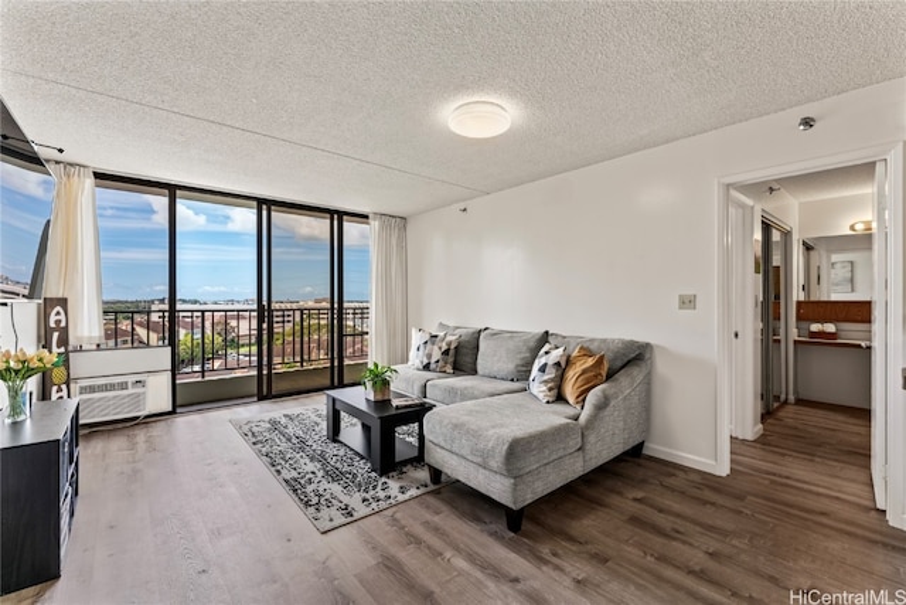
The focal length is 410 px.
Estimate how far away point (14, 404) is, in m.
1.991
